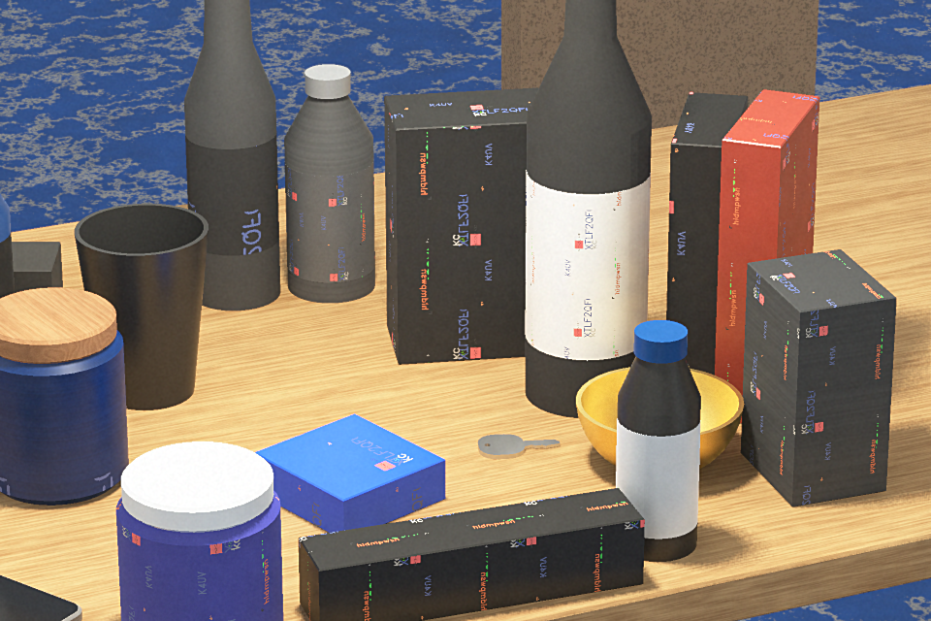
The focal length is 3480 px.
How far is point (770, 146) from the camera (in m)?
2.07
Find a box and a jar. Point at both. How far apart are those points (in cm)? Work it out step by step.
Box: at (473, 560), depth: about 191.8 cm
Jar: at (60, 397), depth: about 201.6 cm
Gap in the image plane: about 25.5 cm
Depth gap = 201.6 - 191.8 = 9.8 cm
Total distance = sqrt(gap in the image plane^2 + depth gap^2) = sqrt(25.5^2 + 9.8^2) = 27.3 cm
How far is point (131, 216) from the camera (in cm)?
218.3
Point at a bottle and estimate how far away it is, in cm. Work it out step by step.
Position in the image: (330, 193)
Opposite edges: (327, 64), (331, 303)
Size in the image = sqrt((331 - 327)^2 + (303 - 64)^2) = 239 px
True size: about 15.9 cm
Distance = focal length * true size / size in the image = 3480 * 15.9 / 239 = 231.5 cm
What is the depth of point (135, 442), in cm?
212.5
